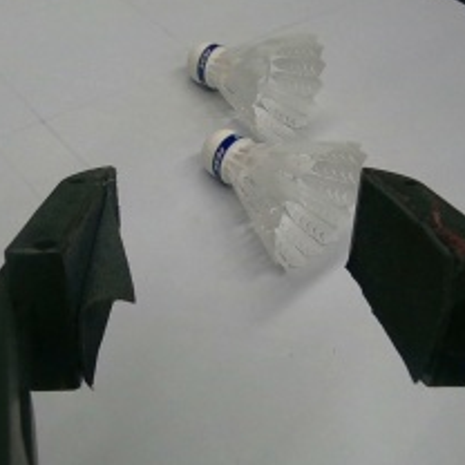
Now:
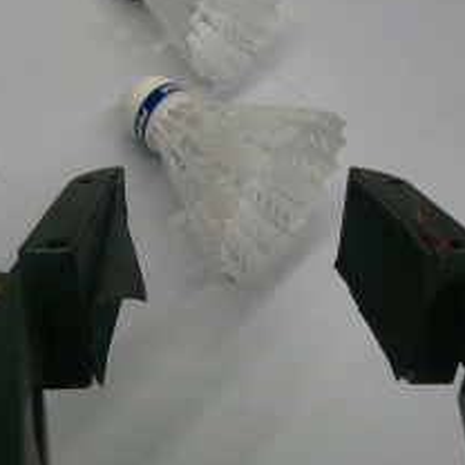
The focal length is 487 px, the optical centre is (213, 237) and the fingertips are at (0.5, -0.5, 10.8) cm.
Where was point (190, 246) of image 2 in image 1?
[250, 247]
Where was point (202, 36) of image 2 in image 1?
[258, 116]
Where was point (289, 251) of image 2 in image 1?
[324, 257]
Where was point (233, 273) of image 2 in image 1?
[285, 267]
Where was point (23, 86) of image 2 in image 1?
[129, 138]
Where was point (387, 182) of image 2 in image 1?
[402, 182]
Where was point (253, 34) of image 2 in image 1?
[296, 116]
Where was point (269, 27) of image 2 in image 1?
[307, 112]
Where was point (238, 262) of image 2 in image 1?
[285, 261]
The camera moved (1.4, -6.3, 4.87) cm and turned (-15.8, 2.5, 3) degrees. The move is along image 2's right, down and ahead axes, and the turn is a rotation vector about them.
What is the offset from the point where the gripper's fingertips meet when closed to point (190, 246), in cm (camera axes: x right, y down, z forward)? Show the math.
Match in image 1: (250, 247)
Lens distortion: small
Corrected for the turn = (250, 247) rotated by (15.8, -2.5, -3) degrees = (226, 109)
Disparity in y = 109 - 246 = -137 px
Pixels from centre = 109 - 237 = -128 px
Depth = (focal length × move down - pixels from centre × move ahead) / disparity = (487 × (-6.3) - (-128) × 4.87) / (-137) = (-3068.1 - (-623.36)) / (-137) = -2444.74 / (-137) = 17.8 cm
Right of the camera = (x - centre x) × depth / focal length = (190 - 213) × 17.8 / 487 = -0.8 cm
Down from the camera = (y - centre y) × depth / focal length = (246 - 237) × 17.8 / 487 = 0.3 cm
Offset = (right, down, depth) - fingertips = (-0.8, 0.3, 17.8) - (0.5, -0.5, 10.8) = (-1.3, 0.8, 7.0) cm
Between the fingers? no
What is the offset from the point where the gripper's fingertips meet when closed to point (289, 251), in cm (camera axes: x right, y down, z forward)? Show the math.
Match in image 1: (324, 257)
Lens distortion: small
Corrected for the turn = (324, 257) rotated by (15.8, -2.5, -3) degrees = (302, 116)
Disparity in y = 116 - 251 = -135 px
Pixels from centre = 116 - 237 = -121 px
Depth = (focal length × move down - pixels from centre × move ahead) / disparity = (487 × (-6.3) - (-121) × 4.87) / (-135) = (-3068.1 - (-589.27)) / (-135) = -2478.83 / (-135) = 18.4 cm
Right of the camera = (x - centre x) × depth / focal length = (289 - 213) × 18.4 / 487 = 2.9 cm
Down from the camera = (y - centre y) × depth / focal length = (251 - 237) × 18.4 / 487 = 0.5 cm
Offset = (right, down, depth) - fingertips = (2.9, 0.5, 18.4) - (0.5, -0.5, 10.8) = (2.4, 1.0, 7.6) cm
Between the fingers? no
